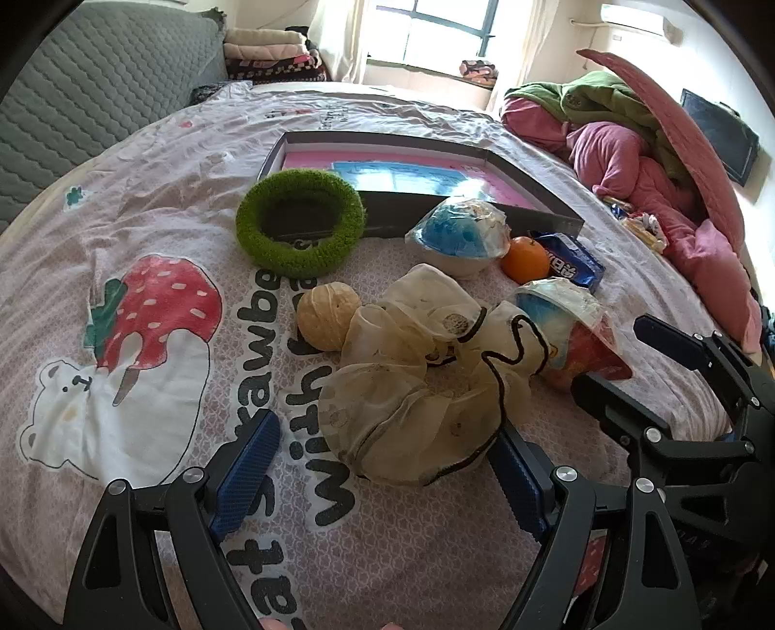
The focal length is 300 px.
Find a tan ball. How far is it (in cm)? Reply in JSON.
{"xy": [327, 309], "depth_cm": 13.3}
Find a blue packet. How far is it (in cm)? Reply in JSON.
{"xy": [571, 261], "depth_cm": 18.8}
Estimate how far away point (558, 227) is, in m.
0.23
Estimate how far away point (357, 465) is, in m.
0.10
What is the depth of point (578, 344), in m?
0.12
